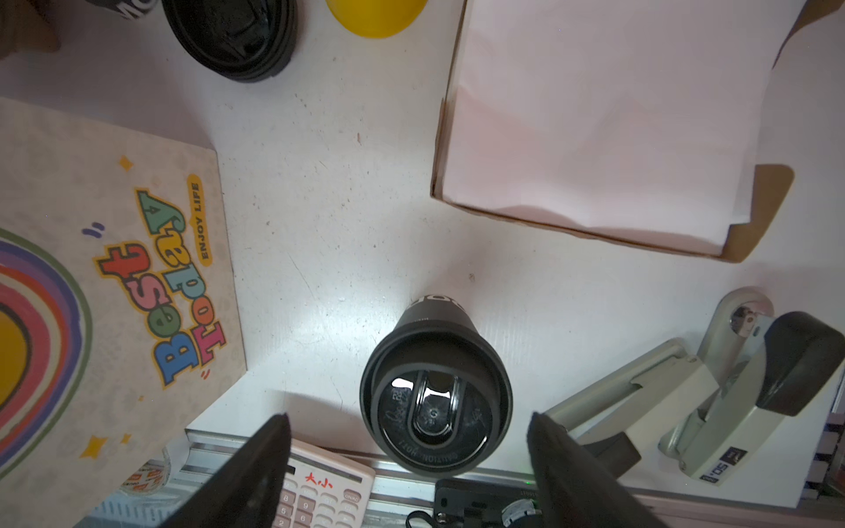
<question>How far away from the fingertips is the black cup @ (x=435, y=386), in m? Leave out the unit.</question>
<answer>0.068</answer>
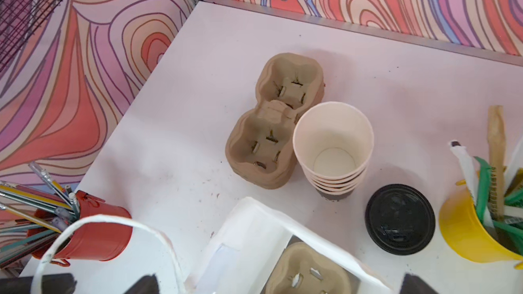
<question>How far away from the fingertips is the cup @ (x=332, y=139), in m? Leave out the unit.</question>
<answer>0.310</answer>
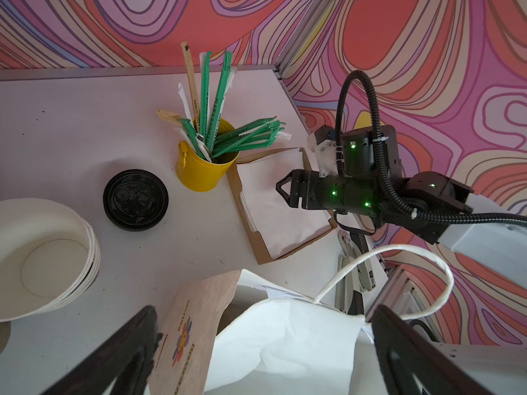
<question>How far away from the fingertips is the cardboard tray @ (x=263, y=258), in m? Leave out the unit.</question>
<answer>0.352</answer>
